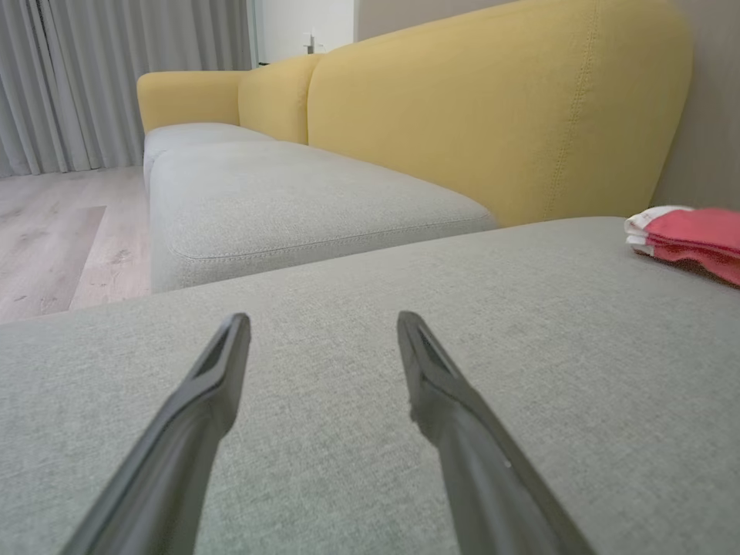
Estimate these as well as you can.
* **point-to-point distance the grey seat near (291, 200)–the garment near (730, 243):** 19.6 inches
* **the garment near (730, 243) z distance from camera:** 12.2 inches
* **depth separation the surface at (506, 282) to the surface at (382, 155):** 29.9 inches
